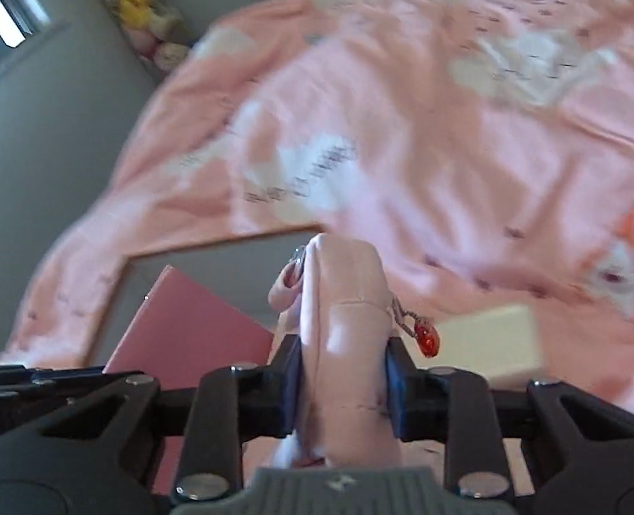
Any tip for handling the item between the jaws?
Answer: Grip gently, it looks soft
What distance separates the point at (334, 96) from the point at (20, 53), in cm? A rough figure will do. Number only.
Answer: 160
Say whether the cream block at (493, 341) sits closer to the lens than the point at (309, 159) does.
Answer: yes
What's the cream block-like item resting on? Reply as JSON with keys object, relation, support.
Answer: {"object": "cream block-like item", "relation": "on", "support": "pink patterned bedding"}
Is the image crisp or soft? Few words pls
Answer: Somewhat soft, a bit blurry
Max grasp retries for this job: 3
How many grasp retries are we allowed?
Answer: 3 retries
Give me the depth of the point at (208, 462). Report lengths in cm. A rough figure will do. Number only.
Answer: 6
